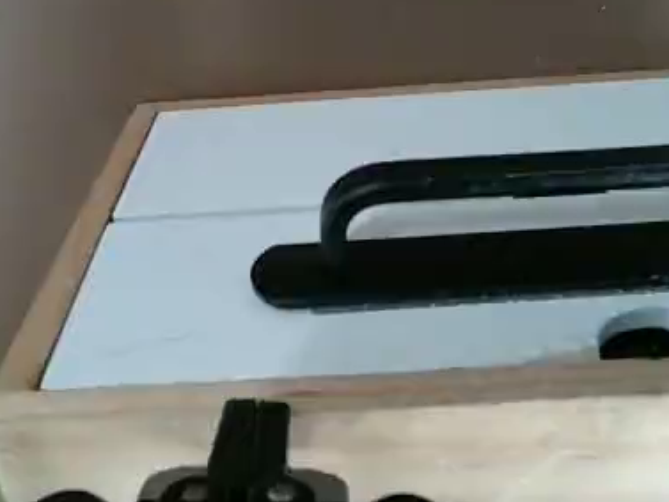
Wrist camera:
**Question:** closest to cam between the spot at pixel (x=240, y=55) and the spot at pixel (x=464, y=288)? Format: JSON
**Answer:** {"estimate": "spot at pixel (x=464, y=288)"}

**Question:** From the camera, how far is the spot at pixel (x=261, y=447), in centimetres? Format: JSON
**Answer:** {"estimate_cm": 12.9}

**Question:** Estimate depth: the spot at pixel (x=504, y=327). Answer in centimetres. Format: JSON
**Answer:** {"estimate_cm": 18.4}

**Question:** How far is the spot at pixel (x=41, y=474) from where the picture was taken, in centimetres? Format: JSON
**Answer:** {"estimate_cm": 17.0}

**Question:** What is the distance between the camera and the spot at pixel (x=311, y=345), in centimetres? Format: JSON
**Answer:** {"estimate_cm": 18.3}

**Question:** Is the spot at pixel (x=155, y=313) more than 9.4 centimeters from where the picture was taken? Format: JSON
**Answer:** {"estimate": true}

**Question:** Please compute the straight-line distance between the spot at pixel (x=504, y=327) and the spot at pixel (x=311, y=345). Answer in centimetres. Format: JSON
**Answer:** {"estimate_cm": 5.1}

